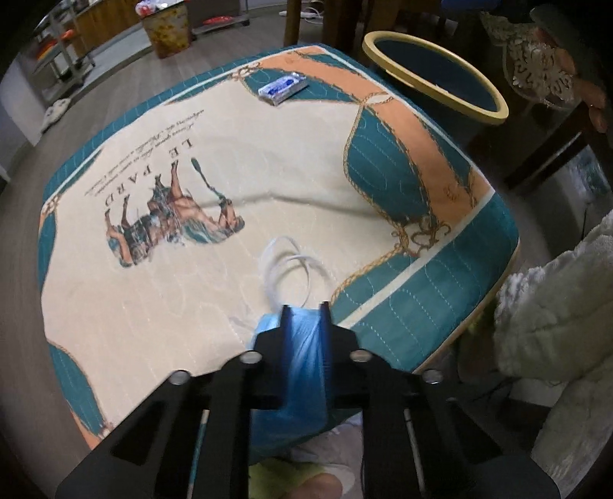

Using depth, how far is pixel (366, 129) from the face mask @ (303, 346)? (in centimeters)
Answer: 21
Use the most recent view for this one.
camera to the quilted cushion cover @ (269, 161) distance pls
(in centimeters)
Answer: 19
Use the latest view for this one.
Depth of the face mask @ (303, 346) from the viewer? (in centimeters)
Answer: 10
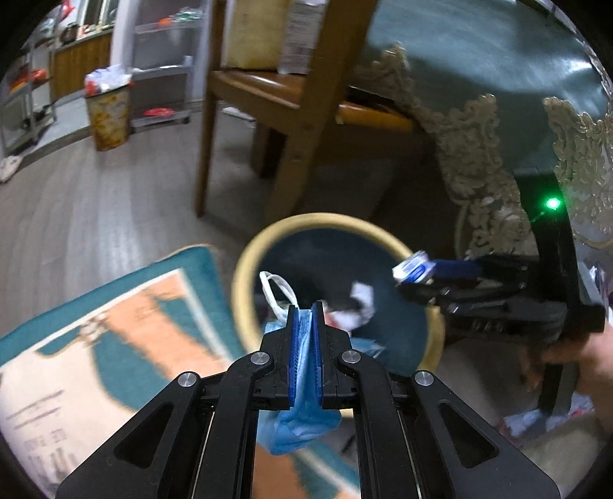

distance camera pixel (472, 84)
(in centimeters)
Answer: 19
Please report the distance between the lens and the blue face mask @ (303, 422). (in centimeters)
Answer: 8
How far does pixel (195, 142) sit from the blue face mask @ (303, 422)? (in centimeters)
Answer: 109
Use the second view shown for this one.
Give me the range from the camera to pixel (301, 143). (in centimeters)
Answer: 25
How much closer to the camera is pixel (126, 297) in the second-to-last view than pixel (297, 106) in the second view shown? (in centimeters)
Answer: 9
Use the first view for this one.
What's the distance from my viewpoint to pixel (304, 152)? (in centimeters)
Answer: 19
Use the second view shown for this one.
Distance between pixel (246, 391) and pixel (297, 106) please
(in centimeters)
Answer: 27
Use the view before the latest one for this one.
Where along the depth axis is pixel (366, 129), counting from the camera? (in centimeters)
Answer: 21
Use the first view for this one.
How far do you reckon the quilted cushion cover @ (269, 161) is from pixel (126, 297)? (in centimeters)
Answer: 16
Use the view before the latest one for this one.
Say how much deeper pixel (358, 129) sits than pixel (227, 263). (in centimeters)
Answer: 5
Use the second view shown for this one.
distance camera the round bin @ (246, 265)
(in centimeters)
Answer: 24
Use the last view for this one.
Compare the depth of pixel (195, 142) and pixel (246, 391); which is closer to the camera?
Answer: pixel (246, 391)
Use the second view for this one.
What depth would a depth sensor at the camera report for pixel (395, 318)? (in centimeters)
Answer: 34
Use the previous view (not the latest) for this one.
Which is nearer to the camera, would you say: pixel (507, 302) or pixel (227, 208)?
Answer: pixel (227, 208)
